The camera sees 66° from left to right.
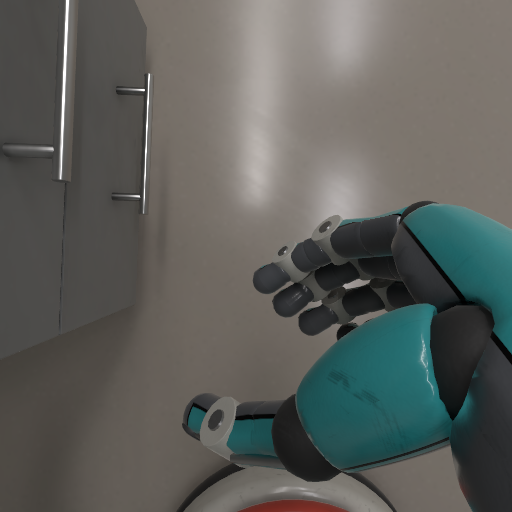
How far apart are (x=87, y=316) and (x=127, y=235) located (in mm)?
154

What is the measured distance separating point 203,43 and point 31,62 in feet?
1.329

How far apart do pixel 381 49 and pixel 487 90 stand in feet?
0.608

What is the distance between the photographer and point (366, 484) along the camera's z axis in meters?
0.588

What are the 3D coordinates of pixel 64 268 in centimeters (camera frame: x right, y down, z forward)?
(-17.5, 1.1, 36.2)

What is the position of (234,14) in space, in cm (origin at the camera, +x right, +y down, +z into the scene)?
(-3.5, -39.0, 64.0)

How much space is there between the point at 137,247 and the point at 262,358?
0.263 meters

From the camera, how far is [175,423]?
25.08 inches

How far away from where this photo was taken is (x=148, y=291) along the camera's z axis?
637 mm

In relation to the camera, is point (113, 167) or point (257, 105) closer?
point (113, 167)

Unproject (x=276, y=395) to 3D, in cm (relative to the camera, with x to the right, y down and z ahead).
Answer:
(3.3, 22.5, 63.9)

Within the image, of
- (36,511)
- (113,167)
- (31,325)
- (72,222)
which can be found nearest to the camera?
(31,325)

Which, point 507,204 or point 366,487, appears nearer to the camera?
point 366,487

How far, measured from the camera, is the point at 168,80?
638 mm

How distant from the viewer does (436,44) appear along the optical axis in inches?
25.37

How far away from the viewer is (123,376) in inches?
25.04

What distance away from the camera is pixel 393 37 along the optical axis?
64.3 centimetres

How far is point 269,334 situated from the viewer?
639 mm

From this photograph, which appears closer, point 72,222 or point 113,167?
point 72,222

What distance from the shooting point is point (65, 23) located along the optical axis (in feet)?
0.868

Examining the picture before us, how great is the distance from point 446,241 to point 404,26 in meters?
0.715

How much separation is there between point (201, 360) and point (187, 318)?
71 millimetres

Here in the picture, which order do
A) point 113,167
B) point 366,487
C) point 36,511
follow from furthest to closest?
point 36,511, point 366,487, point 113,167
